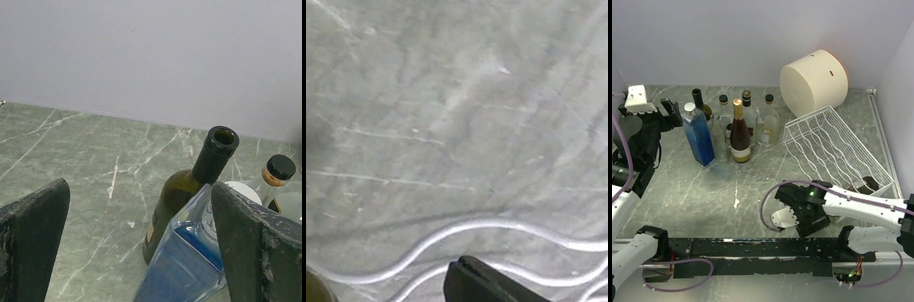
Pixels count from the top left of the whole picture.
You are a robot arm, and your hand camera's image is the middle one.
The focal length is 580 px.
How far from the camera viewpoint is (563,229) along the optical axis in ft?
0.894

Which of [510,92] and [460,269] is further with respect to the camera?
[510,92]

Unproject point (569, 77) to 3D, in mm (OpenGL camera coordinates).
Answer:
(31, 21, -184)

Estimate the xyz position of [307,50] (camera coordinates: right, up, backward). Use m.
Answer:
(-0.038, 0.026, -0.145)

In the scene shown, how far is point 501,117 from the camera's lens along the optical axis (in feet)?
0.628

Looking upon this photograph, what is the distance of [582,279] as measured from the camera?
324mm

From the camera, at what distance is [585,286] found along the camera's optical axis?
1.100ft

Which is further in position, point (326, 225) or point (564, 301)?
point (564, 301)

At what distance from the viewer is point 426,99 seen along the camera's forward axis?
17.4cm

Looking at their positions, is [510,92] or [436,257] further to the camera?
[436,257]

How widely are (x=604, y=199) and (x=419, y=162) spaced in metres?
0.094

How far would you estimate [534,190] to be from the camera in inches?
9.26

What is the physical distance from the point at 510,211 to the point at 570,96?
6.9 centimetres

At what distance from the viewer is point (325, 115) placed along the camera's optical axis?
166 mm

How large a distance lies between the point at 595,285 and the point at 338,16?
0.812 feet

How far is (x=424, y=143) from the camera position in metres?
0.191
